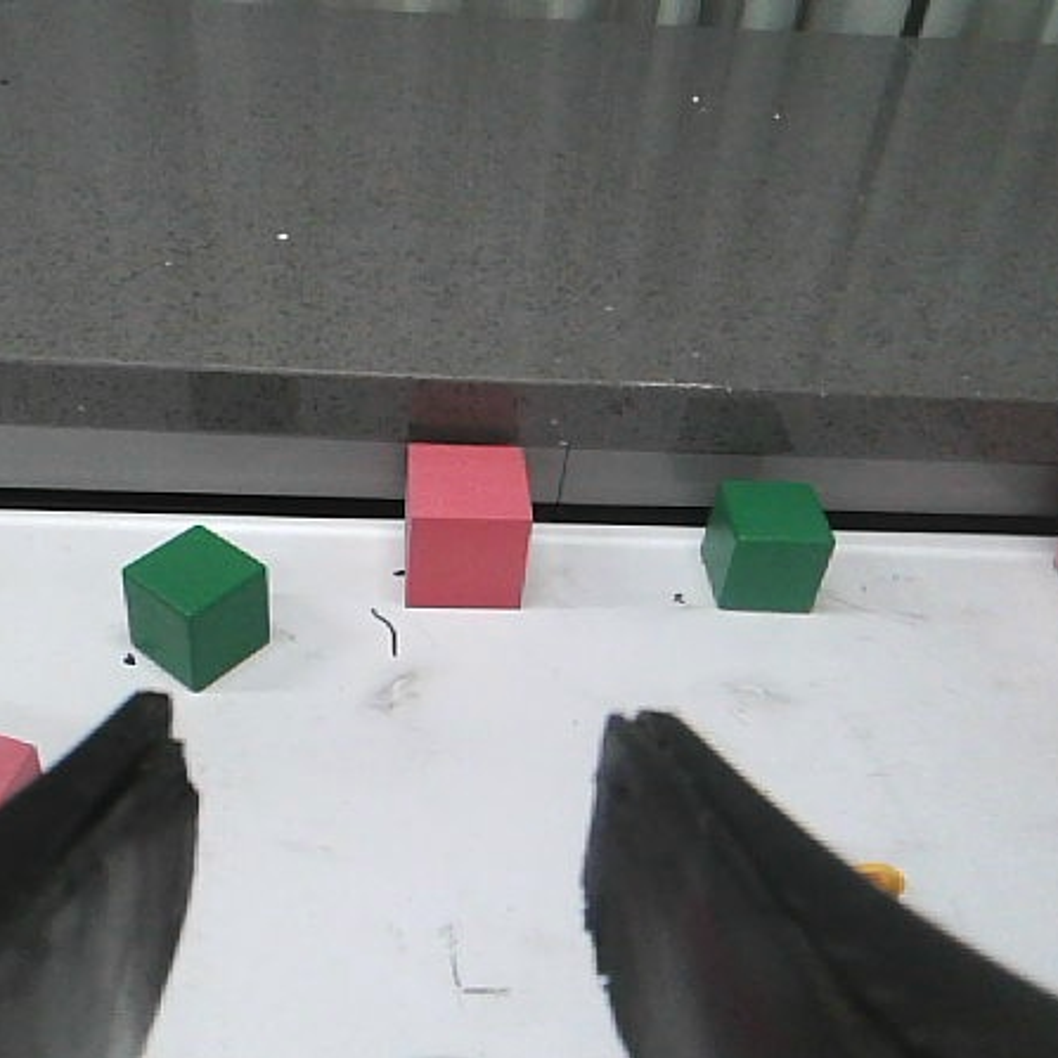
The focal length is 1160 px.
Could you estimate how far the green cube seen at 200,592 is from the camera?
20.5 in
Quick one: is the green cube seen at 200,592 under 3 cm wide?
no
